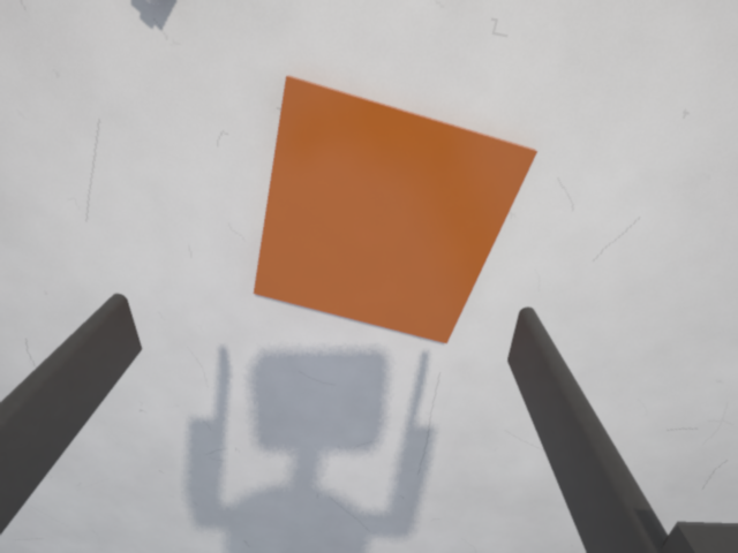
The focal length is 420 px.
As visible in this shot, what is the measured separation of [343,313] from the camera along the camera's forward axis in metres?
0.196

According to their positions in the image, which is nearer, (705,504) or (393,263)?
(393,263)

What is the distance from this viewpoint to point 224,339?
0.214m

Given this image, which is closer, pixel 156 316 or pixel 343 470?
pixel 156 316

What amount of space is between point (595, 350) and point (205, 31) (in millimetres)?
214

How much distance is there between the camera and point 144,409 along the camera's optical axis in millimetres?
245

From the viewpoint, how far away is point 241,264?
0.191 m

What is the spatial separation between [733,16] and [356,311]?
16.9 cm

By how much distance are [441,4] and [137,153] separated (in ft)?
0.420

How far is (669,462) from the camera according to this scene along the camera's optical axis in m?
0.238

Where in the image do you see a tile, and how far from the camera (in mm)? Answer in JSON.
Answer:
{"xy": [382, 210], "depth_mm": 169}

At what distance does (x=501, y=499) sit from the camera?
26.5 cm

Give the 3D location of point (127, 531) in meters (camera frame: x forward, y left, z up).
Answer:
(0.315, 0.183, -0.193)

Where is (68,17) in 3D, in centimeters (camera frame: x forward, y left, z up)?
(14.6, 10.5, 9.1)

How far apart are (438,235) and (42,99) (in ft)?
0.537

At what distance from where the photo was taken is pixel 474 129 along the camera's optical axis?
0.510 feet

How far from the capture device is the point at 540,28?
0.454 ft

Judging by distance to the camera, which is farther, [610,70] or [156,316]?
[156,316]
